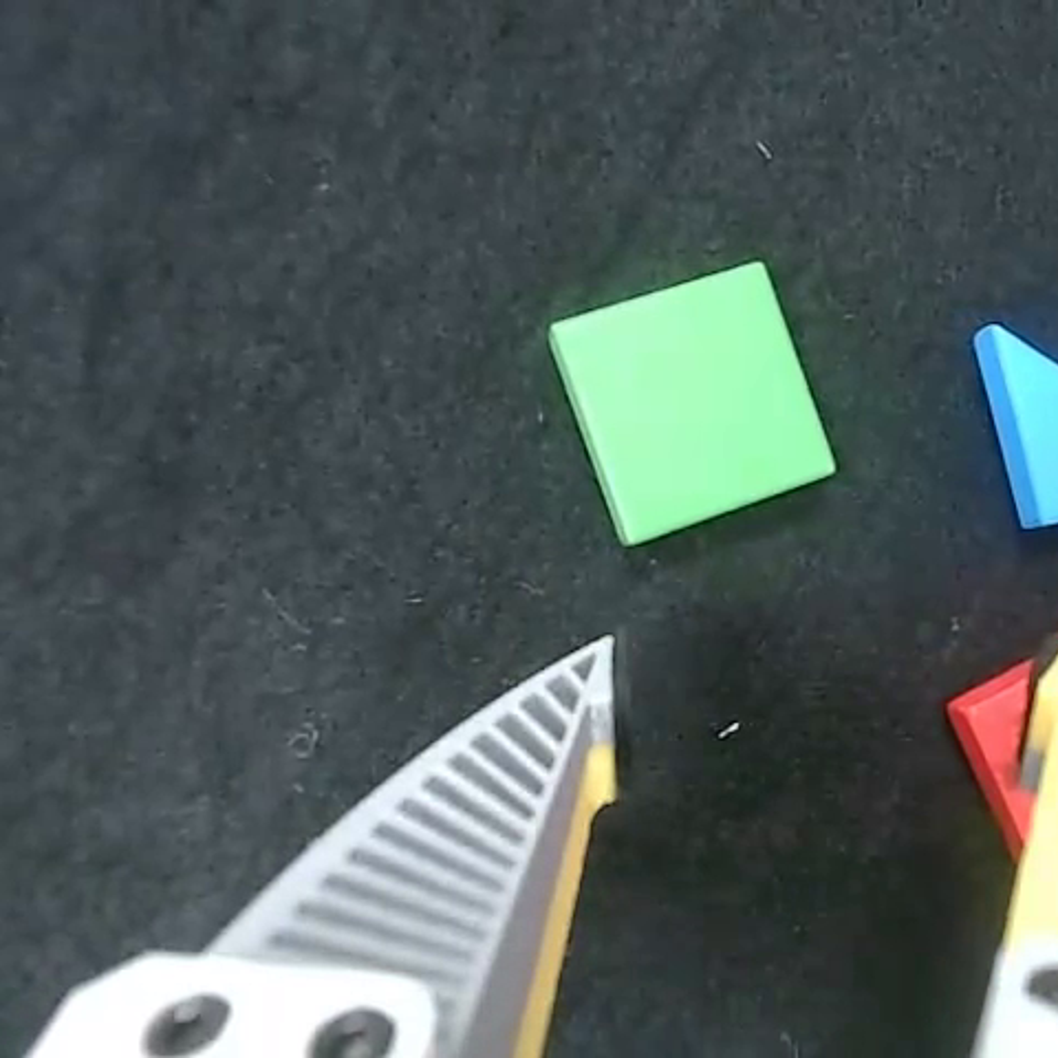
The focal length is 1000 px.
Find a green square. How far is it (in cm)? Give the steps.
Position in the image: (686, 384)
Opposite edges: (653, 293), (730, 509)
Size in pixels = sqrt((730 - 653)**2 + (509 - 293)**2) = 229 px
True size ~ 3.5 cm
Distance from the camera = focal length * true size / size in pixels = 1000 * 3.5 / 229 = 15.3 cm
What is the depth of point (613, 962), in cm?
15.4
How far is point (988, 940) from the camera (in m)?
0.164
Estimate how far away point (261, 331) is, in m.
0.152
